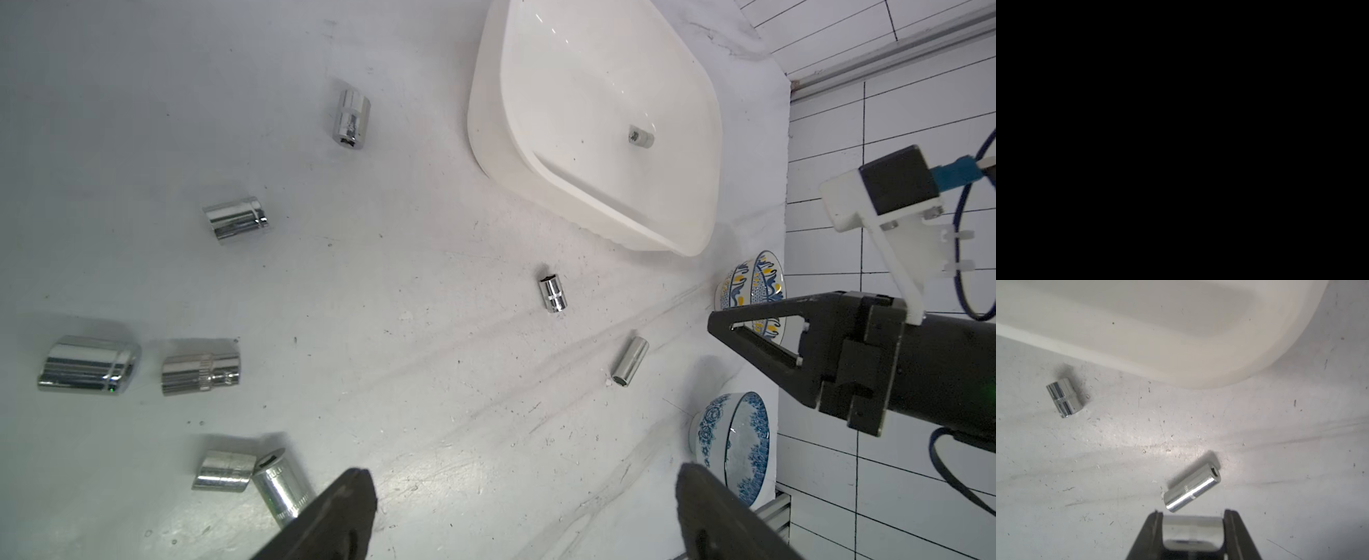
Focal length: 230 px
how far away is the held socket located at (1191, 534) from the camera in this shot
Options: 3.8 cm | 1.8 cm | 7.9 cm | 0.9 cm
7.9 cm
Relative to the camera, is the point at (1360, 491) farther off than the point at (1020, 516)?
Options: No | Yes
No
Can you measure the held socket located at (1191, 534) to the point at (1360, 491)?
Options: 4.6 cm | 8.8 cm | 16.9 cm
16.9 cm
What is the distance between the camera and the point at (1305, 479)?
Options: 9.6 cm | 2.8 cm | 5.2 cm | 17.9 cm
17.9 cm
